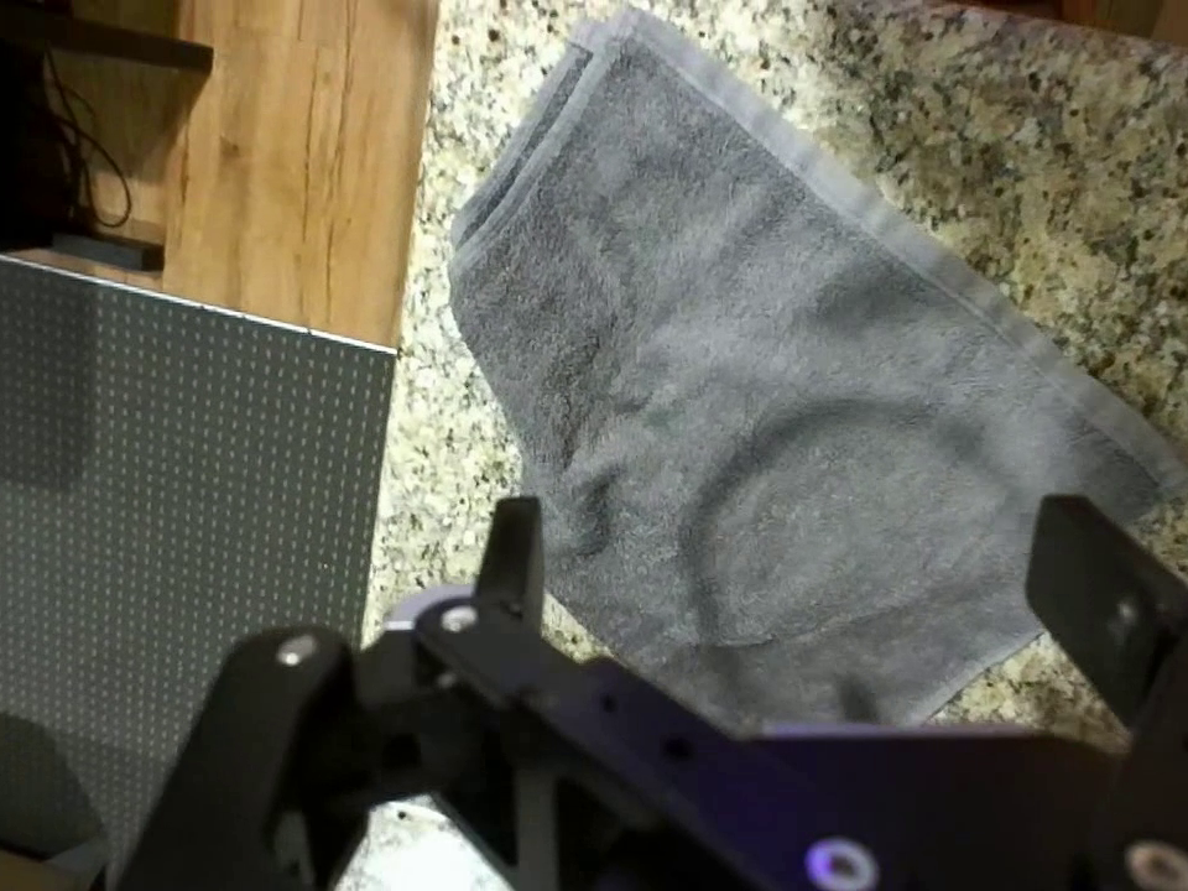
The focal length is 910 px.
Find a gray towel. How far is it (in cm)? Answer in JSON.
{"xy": [802, 418], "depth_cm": 49.9}
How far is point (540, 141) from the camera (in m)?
0.50
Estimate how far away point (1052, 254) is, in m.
0.48
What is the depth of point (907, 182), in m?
0.48
